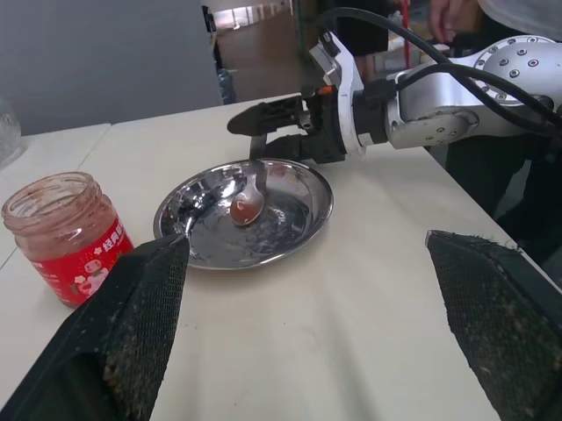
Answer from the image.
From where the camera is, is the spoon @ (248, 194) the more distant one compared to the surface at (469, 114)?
yes

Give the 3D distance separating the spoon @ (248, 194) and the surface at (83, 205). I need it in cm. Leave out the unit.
13.8

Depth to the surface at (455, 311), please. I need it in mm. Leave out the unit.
86

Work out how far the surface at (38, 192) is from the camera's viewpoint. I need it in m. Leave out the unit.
0.211

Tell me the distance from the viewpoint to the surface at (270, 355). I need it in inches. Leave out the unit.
7.6

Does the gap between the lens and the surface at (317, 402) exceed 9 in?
no

